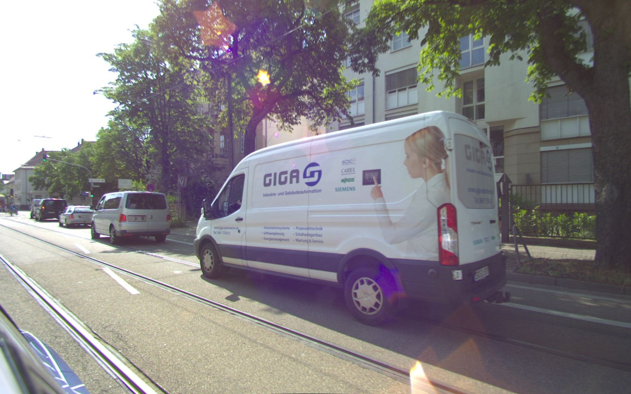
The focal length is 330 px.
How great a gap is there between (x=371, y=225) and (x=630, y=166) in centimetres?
582

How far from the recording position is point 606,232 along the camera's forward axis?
639 centimetres

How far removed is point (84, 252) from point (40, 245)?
3.53 meters

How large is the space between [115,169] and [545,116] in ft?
150

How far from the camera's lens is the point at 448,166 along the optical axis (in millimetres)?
3356

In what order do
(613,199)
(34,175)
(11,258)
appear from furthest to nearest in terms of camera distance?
(34,175) → (11,258) → (613,199)

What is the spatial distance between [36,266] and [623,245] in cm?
1275

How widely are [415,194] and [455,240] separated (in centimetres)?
64

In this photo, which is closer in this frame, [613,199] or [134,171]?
[613,199]

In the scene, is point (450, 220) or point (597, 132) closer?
point (450, 220)

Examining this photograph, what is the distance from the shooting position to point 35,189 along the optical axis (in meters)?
80.0

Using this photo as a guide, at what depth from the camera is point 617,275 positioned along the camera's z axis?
618cm

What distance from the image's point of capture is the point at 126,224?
38.0 feet

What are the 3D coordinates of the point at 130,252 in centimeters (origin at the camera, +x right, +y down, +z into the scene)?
(-562, 172, 1024)

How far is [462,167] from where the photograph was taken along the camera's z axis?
3.31 m

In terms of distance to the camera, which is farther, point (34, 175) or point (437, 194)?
point (34, 175)

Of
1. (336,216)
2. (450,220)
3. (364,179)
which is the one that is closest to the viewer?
(450,220)

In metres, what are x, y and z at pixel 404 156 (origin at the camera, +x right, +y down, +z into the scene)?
(1.06, -0.44, 3.72)

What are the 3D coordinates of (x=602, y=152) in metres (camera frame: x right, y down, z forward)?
(5.72, -0.84, 6.43)

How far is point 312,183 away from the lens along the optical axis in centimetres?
460

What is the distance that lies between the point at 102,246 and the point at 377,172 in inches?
452

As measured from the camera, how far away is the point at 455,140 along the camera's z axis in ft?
11.0

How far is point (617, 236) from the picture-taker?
6.25 meters
